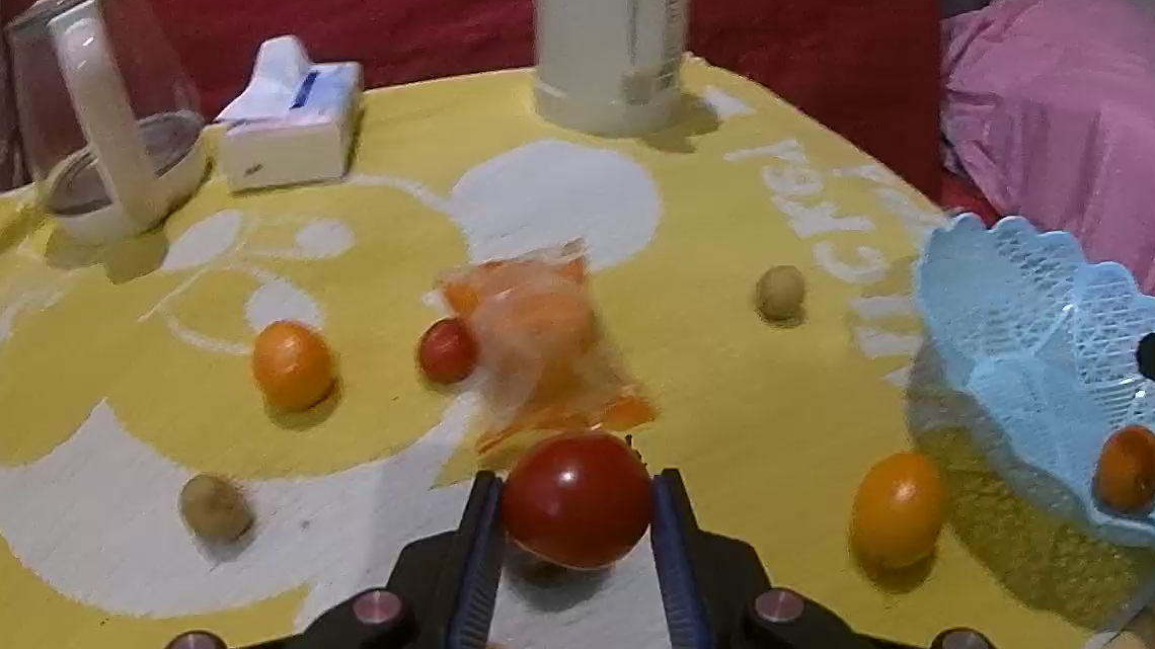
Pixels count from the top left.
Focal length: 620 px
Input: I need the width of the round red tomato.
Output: 2.7 cm
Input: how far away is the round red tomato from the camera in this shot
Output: 10.6 cm
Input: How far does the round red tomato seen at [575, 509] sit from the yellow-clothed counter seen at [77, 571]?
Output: 23.6 cm
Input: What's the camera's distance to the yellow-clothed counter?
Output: 18.5 cm
